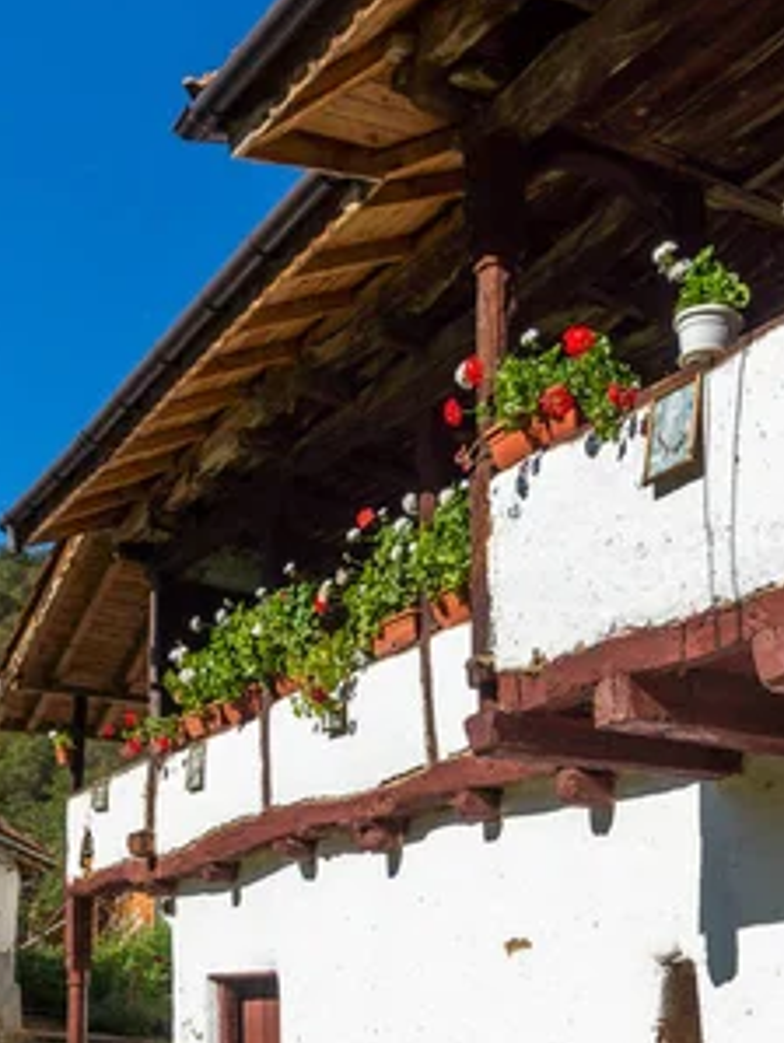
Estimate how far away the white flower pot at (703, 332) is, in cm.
527.7
